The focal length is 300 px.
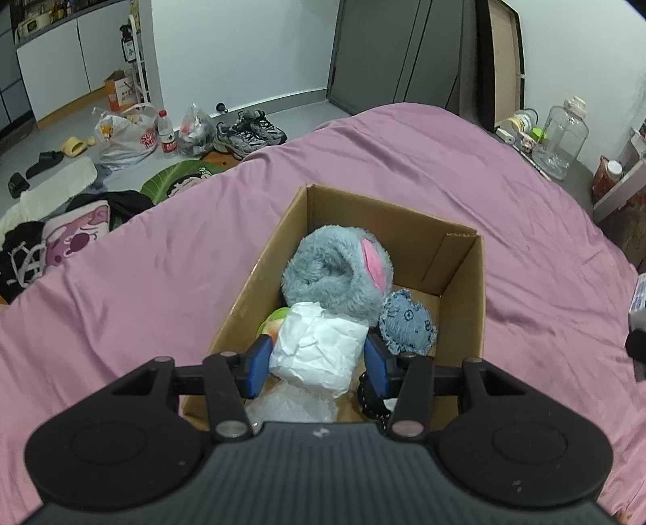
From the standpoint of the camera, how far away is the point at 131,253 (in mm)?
284

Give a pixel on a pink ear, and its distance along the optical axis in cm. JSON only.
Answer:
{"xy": [374, 265], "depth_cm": 21.7}

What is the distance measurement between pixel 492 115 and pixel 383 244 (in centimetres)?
64.6

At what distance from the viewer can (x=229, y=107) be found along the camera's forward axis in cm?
117.4

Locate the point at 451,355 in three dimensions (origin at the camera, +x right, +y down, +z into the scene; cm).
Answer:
(9.6, 6.3, 19.8)

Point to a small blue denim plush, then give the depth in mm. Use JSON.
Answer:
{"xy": [408, 323], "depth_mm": 225}

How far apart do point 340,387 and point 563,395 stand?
0.271 m

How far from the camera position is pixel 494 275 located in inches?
12.06

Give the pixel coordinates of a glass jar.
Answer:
[558, 139]

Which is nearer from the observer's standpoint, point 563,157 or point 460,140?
point 460,140

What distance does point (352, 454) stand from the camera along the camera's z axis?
52mm

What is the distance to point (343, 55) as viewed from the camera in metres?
1.247

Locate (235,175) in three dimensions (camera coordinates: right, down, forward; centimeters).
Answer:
(-10.8, -11.9, 36.0)

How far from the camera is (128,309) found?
0.246 metres

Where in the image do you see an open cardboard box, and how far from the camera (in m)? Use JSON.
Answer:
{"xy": [464, 278], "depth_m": 0.221}

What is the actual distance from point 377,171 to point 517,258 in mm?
223

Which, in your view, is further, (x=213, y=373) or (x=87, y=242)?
(x=87, y=242)

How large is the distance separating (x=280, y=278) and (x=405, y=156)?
1.010ft

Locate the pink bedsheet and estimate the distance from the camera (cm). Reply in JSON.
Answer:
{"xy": [403, 170], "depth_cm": 39.7}

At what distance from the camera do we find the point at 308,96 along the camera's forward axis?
140.1 cm

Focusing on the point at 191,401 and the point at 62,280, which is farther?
the point at 62,280

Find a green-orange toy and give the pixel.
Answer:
(272, 320)

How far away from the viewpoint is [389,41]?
1.013 meters
